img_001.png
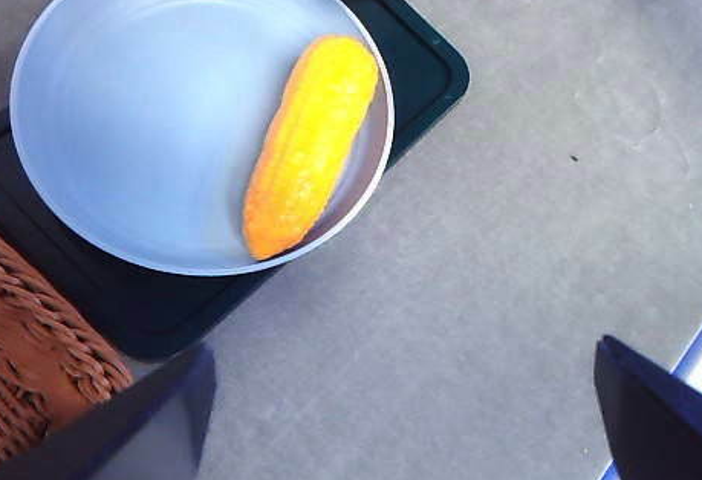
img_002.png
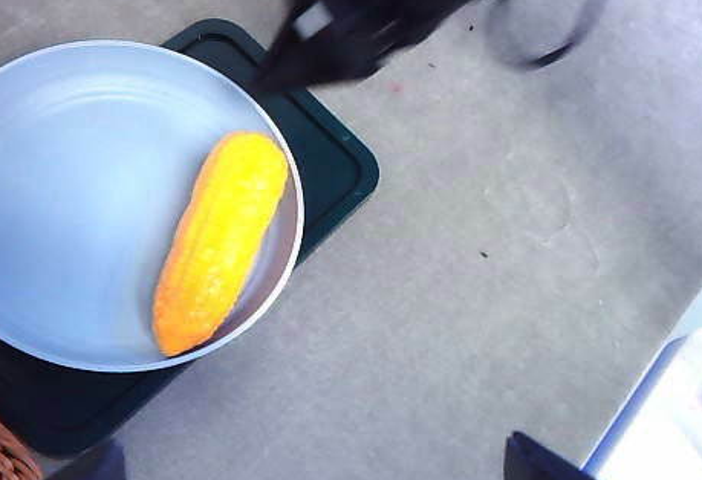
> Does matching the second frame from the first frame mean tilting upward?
Yes
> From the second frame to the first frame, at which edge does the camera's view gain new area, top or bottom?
Bottom
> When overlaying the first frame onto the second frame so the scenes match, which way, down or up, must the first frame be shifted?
Down
